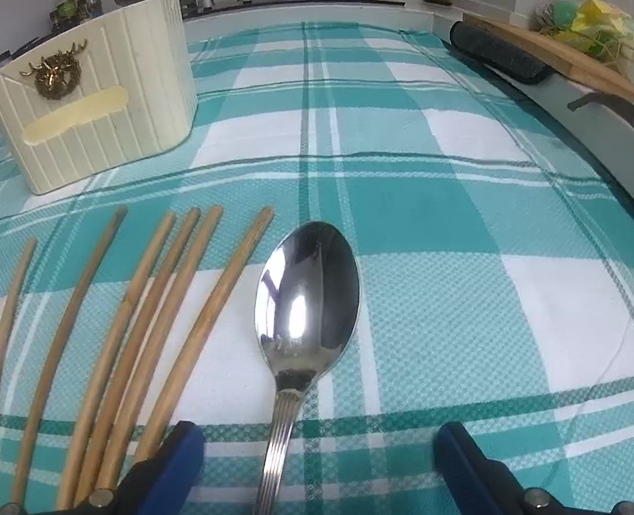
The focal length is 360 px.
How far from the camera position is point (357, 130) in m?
0.252

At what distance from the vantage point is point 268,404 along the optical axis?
0.115 meters

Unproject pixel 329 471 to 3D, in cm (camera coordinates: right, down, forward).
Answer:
(0.4, 6.7, 9.8)

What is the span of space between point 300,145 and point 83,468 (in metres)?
0.221

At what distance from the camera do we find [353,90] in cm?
31.4

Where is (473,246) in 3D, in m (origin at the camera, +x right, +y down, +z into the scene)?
(0.077, -0.008, 0.165)

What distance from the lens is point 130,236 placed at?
0.181 m

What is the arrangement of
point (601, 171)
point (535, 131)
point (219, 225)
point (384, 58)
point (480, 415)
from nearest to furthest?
point (480, 415)
point (219, 225)
point (601, 171)
point (535, 131)
point (384, 58)

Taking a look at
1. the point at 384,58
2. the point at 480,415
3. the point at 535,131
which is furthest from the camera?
the point at 384,58

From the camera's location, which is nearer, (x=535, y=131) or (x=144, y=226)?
(x=144, y=226)

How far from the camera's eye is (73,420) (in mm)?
107

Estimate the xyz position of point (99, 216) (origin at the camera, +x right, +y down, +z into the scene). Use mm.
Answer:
(-138, -33, 198)

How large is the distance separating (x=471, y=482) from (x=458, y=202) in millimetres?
155

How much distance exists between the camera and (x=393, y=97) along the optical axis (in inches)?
11.92

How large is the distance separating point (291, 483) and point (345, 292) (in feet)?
0.224

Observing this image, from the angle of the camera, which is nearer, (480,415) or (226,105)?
(480,415)

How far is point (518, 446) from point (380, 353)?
2.49 inches

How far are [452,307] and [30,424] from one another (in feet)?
0.617

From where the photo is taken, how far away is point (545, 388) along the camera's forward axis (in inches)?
4.40

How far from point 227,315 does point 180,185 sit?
11.1 cm

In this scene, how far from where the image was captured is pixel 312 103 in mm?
290

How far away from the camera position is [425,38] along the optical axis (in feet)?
1.765

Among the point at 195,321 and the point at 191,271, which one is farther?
the point at 191,271
